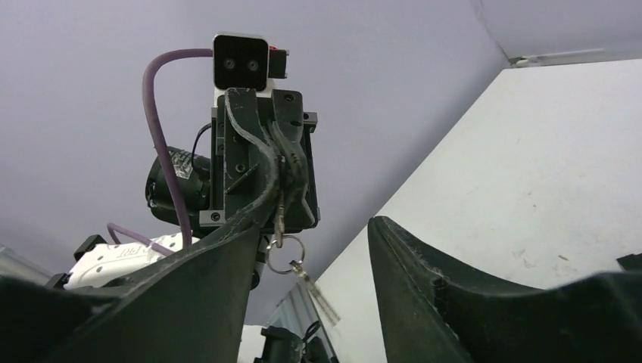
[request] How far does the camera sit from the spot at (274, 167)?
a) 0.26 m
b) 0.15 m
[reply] b) 0.15 m
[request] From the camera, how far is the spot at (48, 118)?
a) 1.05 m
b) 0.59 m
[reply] b) 0.59 m
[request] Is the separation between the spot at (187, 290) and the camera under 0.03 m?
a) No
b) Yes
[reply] a) No
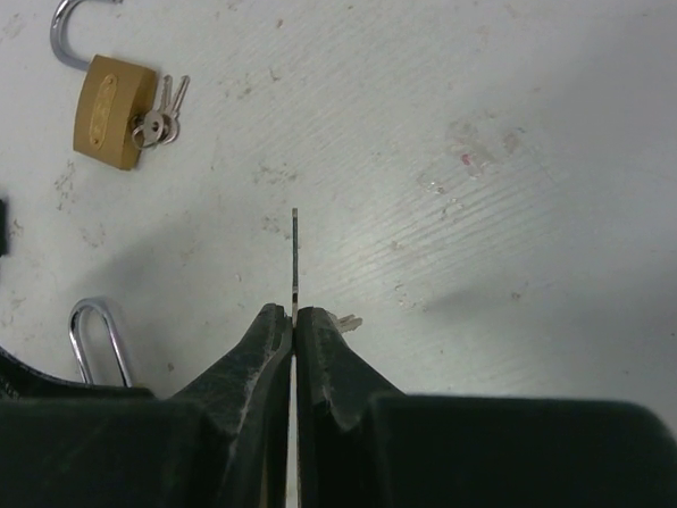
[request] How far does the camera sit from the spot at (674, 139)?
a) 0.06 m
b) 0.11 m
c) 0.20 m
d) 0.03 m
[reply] c) 0.20 m
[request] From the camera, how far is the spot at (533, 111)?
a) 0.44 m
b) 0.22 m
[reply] b) 0.22 m
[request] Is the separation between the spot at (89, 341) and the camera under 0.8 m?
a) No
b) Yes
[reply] b) Yes
